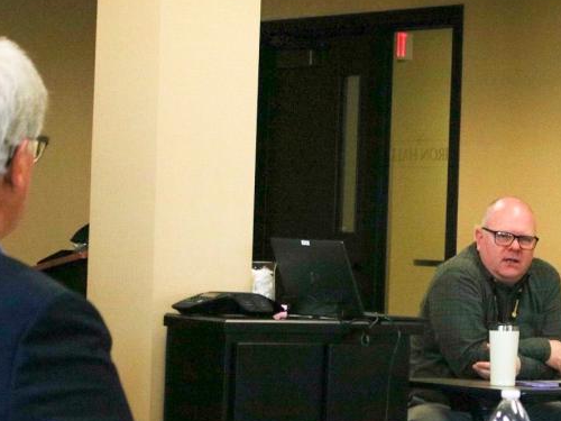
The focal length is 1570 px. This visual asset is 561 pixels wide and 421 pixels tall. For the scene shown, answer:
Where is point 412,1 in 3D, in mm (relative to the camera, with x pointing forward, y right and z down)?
(8623, 726, -1148)

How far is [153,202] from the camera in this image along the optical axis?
5149 mm

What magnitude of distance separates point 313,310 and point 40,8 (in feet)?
14.9

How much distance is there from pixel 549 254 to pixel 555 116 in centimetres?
71

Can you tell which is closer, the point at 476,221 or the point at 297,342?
the point at 297,342

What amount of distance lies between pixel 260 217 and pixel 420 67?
137cm

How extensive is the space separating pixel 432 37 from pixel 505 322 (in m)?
3.40

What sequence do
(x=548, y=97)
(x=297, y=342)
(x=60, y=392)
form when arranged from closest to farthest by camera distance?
(x=60, y=392), (x=297, y=342), (x=548, y=97)

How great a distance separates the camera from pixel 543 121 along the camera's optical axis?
316 inches

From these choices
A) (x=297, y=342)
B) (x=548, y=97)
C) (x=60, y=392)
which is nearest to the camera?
(x=60, y=392)

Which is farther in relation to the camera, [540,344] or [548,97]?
[548,97]

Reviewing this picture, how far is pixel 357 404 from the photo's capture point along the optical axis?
5034mm

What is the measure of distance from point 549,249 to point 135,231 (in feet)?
10.9

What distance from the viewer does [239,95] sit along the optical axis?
536 centimetres

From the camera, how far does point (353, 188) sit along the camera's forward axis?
9029 millimetres

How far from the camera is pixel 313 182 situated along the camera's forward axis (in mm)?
9155

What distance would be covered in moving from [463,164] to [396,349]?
11.1 feet

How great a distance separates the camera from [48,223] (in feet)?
29.9

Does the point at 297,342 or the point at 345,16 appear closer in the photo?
the point at 297,342

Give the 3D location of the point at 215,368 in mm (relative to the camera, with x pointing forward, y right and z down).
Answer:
(4834, -199, 489)

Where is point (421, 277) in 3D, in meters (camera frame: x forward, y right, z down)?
(8.71, 0.79, 0.38)

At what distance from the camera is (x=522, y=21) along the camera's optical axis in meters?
8.15

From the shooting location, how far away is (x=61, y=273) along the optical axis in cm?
587
